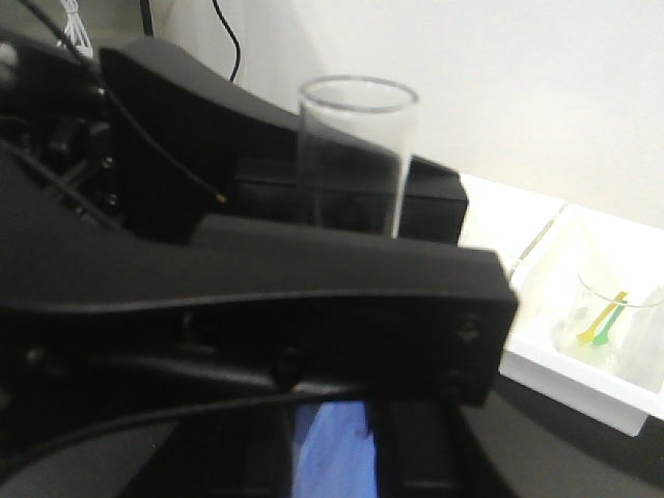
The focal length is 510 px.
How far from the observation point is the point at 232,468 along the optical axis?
8.2 cm

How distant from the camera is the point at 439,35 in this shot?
0.722 metres

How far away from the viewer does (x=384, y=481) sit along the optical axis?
90 millimetres

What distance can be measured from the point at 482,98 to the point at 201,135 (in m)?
0.649

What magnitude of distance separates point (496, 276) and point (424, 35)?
72.8 centimetres

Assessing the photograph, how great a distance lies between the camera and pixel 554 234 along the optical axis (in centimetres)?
61.5

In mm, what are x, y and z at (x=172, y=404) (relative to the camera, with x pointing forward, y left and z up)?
(70, 22, -23)

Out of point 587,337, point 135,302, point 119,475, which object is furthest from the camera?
point 587,337

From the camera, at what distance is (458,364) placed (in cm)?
7.5

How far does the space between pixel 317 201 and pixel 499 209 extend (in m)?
0.627

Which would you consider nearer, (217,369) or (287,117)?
(217,369)

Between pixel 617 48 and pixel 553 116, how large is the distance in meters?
0.103

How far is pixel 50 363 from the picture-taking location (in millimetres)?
63

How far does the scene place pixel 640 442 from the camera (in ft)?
1.533

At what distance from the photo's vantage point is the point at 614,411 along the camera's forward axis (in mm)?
446

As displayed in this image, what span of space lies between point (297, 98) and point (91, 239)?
883 mm

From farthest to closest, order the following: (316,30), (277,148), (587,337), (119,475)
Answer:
(316,30) > (587,337) > (119,475) > (277,148)

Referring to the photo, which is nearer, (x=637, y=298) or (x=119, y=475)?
(x=119, y=475)

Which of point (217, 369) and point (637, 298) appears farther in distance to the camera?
point (637, 298)

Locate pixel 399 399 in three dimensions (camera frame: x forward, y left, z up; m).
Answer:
(0.078, -0.010, -0.025)

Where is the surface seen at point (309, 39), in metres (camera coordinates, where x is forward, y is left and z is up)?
(0.858, 0.040, 0.321)

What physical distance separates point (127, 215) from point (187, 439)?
93 mm

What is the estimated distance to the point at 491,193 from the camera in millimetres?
742
